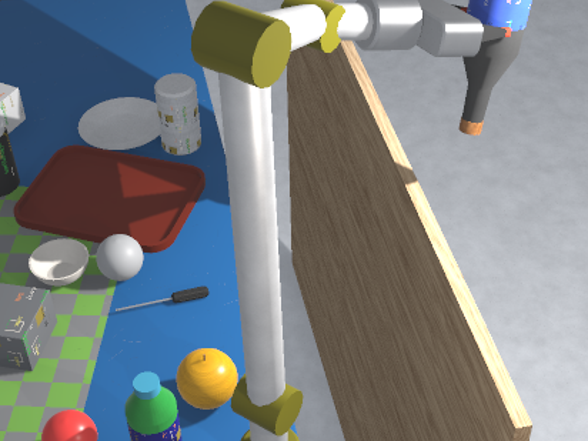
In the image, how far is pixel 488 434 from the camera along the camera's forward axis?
4.036ft

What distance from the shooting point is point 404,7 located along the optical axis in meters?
1.212

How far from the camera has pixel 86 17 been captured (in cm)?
201.7

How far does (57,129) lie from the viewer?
1.743 m

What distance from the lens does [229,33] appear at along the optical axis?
0.805 meters

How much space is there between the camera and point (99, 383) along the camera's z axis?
132.5 centimetres

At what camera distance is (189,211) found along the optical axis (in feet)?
5.137

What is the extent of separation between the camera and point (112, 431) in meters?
1.266
